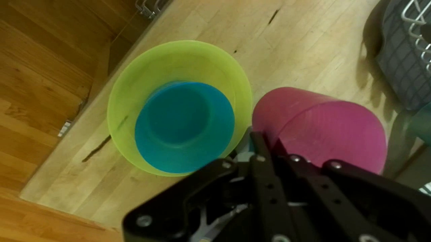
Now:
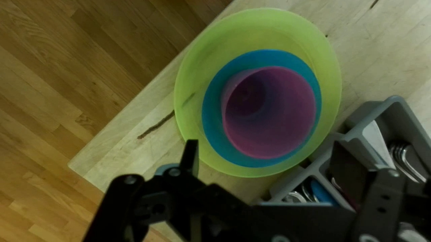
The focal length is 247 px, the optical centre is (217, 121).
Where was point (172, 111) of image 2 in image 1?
[109, 135]
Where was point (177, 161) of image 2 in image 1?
[124, 172]
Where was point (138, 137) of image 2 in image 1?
[82, 161]
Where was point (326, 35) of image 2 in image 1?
[234, 51]
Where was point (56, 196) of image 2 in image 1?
[5, 193]
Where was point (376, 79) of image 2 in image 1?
[280, 79]
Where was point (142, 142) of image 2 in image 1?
[87, 164]
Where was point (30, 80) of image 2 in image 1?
out of view
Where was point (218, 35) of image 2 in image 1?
[138, 66]
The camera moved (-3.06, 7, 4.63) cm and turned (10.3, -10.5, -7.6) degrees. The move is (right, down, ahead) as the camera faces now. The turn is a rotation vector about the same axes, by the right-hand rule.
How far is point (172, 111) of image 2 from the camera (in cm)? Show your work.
In image 1: (109, 135)
Lens distortion: small
With the camera's turn undone = (109, 135) rotated by (-10.3, 10.5, 7.6) degrees = (154, 167)
Parallax in y = 167 - 111 = 56 px
Pixels from centre = 167 - 121 = 46 px
Depth = (focal length * move down - pixels from centre * move ahead) / parallax = (247 * 7 - 46 * 4.63) / 56 = (1729 - 212.98) / 56 = 1516.02 / 56 = 27.1 cm
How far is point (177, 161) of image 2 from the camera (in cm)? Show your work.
In image 1: (124, 172)
Lens distortion: small
With the camera's turn undone = (124, 172) rotated by (-10.3, 10.5, 7.6) degrees = (161, 206)
Parallax in y = 206 - 161 = 45 px
Pixels from centre = 206 - 121 = 85 px
Depth = (focal length * move down - pixels from centre * move ahead) / parallax = (247 * 7 - 85 * 4.63) / 45 = (1729 - 393.55) / 45 = 1335.45 / 45 = 29.7 cm
